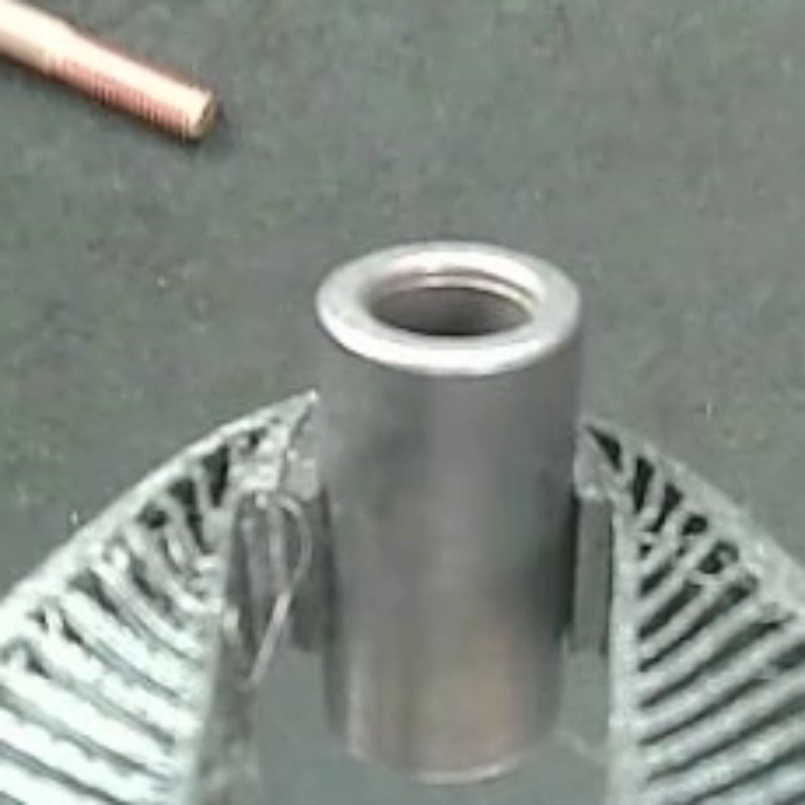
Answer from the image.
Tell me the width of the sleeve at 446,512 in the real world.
Best guess: 1.9cm.
